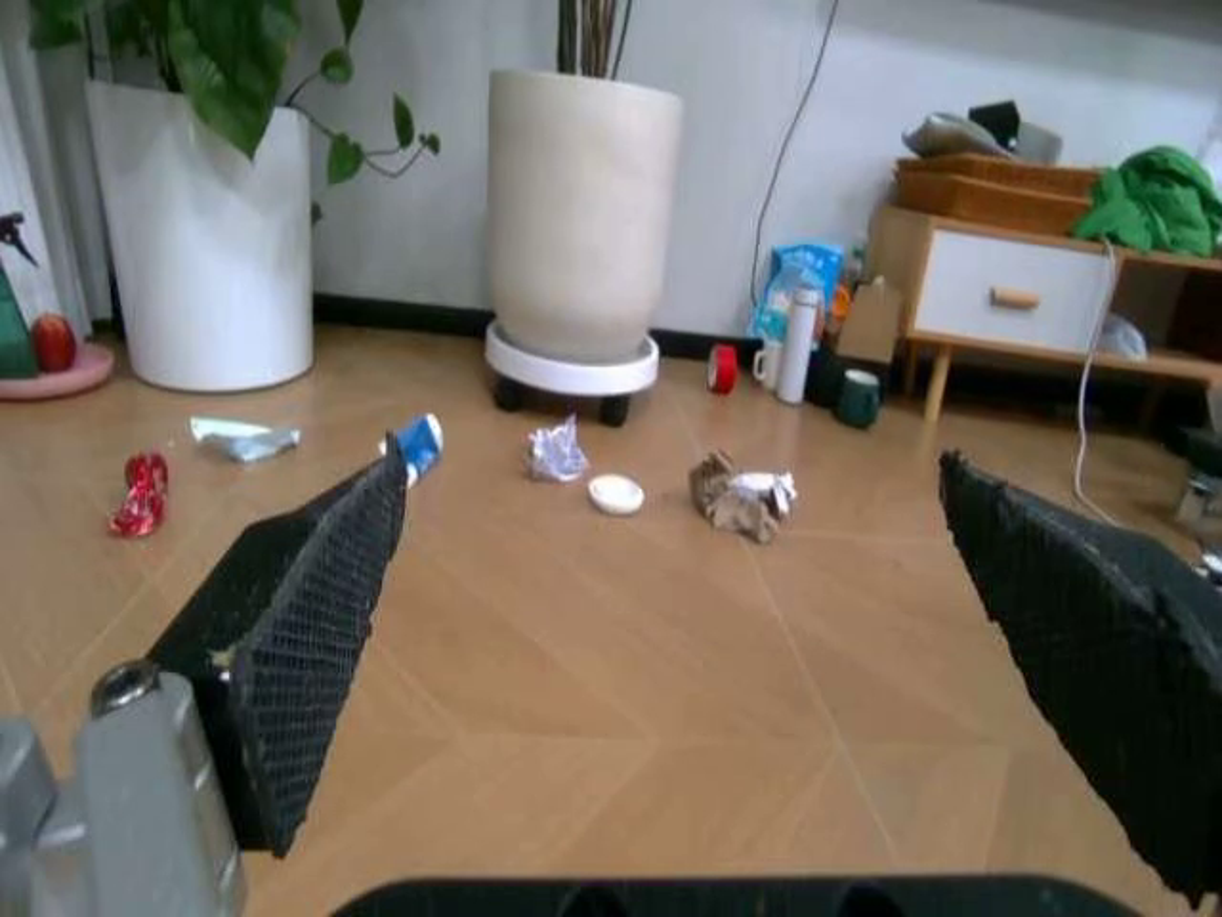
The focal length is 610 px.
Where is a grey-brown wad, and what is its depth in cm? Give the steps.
Pixel: (739, 495)
Opposite edges: (689, 481), (789, 513)
Span in pixels = √((789 - 689)² + (513 - 481)²) = 105 px
Actual span ≈ 17.8 cm
Depth = focal length · actual span / span in pixels = 610 · 17.8 / 105 = 103.4 cm
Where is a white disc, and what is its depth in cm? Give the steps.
Pixel: (615, 495)
Opposite edges: (587, 493), (644, 493)
Span in pixels = 644 - 587 = 57 px
Actual span ≈ 9.8 cm
Depth = focal length · actual span / span in pixels = 610 · 9.8 / 57 = 104.9 cm
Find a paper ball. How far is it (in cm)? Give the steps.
Pixel: (558, 449)
Opposite edges: (529, 458), (579, 446)
Span in pixels = √((579 - 529)² + (458 - 446)²) = 51 px
Actual span ≈ 9.4 cm
Depth = focal length · actual span / span in pixels = 610 · 9.4 / 51 = 112.4 cm
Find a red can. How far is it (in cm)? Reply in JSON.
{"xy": [142, 491], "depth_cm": 83.1}
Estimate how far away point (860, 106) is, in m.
1.669
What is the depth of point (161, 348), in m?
1.175
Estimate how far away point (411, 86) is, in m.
1.575
